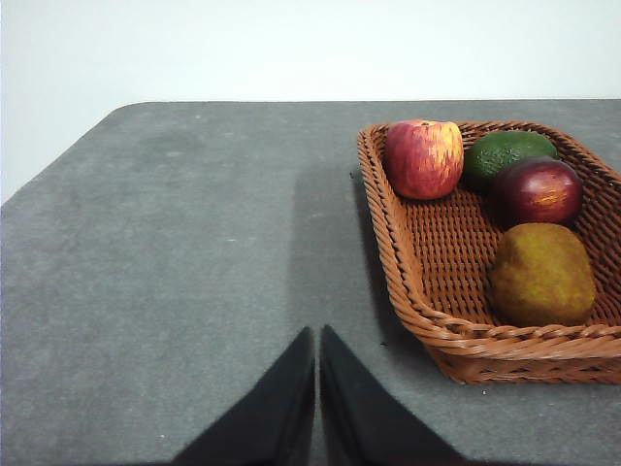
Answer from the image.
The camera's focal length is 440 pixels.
Would you say the spot at (110, 36) or the spot at (597, 360) is farther from the camera? Tell me briefly.
=> The farther one is the spot at (110, 36).
Say which is more distant from the camera: the spot at (373, 208) or the spot at (518, 317). Tell me briefly.
=> I'd go with the spot at (373, 208).
Distance from camera: which is greater, the spot at (41, 137) or the spot at (405, 131)? Tell me briefly.
=> The spot at (41, 137), by depth.
From where this photo was taken, how far away is the spot at (596, 378)? Tell me briefly.
=> It's roughly 23.9 cm from the lens.
Measure how far the spot at (597, 360) and the spot at (373, 208) are from each other. Tell me briefly.
=> Roughly 15.3 cm.
